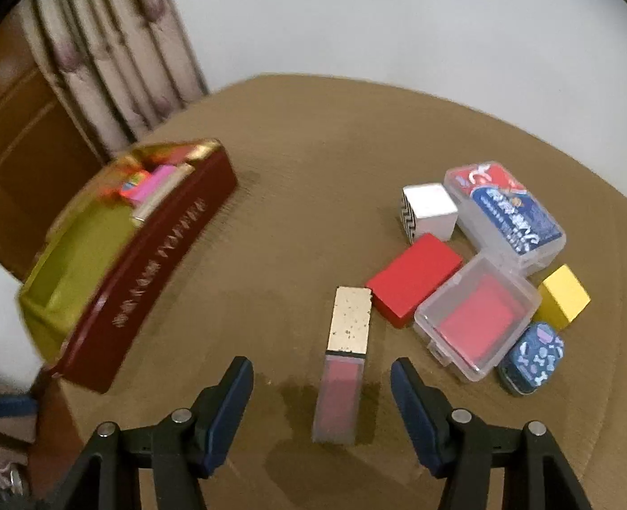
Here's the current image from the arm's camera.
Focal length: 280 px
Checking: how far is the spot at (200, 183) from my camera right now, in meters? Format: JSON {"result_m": 0.218}
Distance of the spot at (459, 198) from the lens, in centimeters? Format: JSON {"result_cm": 17.5}
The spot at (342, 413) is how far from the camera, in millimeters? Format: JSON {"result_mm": 123}
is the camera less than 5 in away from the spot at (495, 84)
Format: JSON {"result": false}
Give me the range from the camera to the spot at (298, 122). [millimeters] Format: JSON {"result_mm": 341}
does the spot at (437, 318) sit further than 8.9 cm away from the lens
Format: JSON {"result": true}
